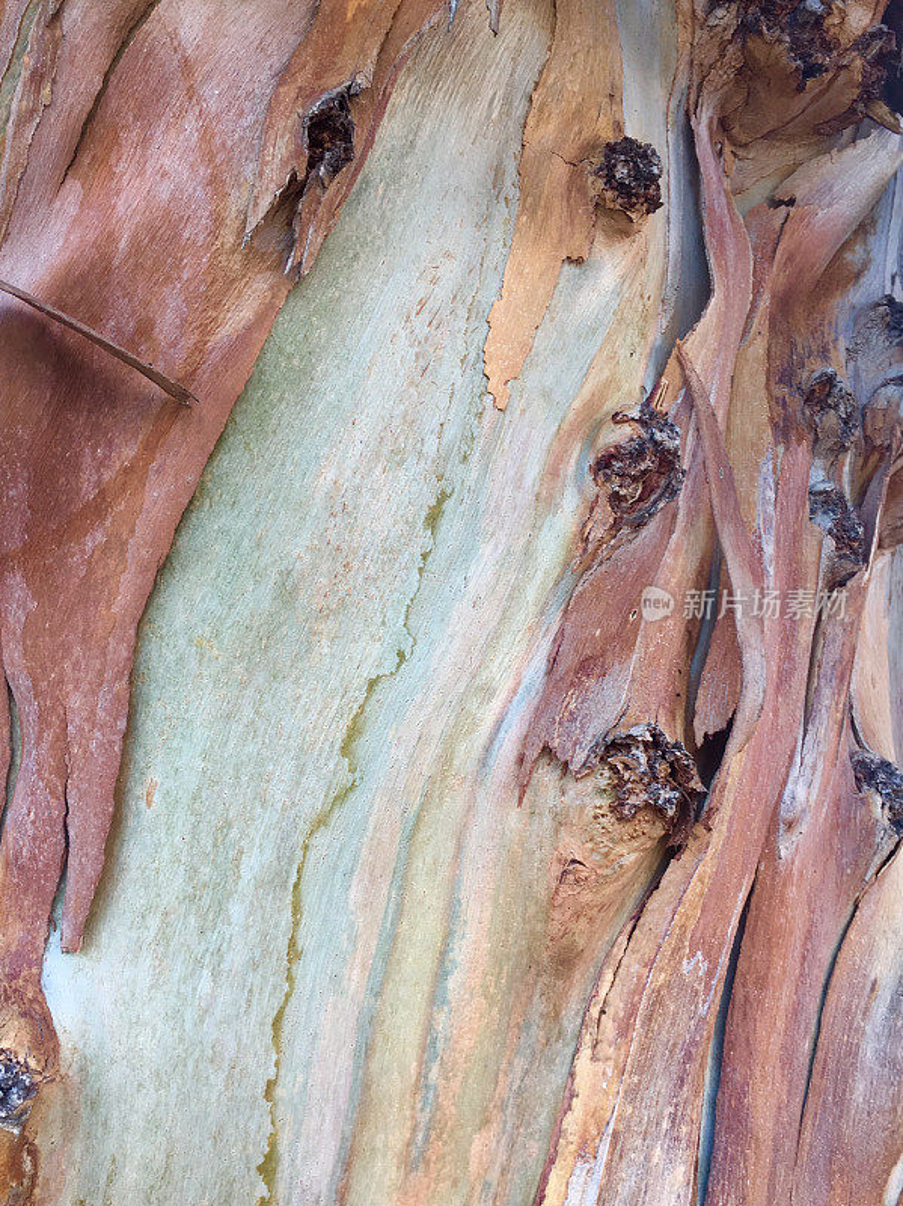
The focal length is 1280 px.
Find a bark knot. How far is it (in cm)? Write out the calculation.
Location: (650, 777)
Endpoints: (603, 737), (695, 817)
Apparent span = √((695 − 603)² + (817 − 737)²) = 122 px
Actual span ≈ 4.0 cm
Distance = focal length × actual span / apparent span = 1280 × 4.0 / 122 = 42.0 cm
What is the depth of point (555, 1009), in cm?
41.5
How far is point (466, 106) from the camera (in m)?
0.448
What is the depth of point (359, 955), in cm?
40.3
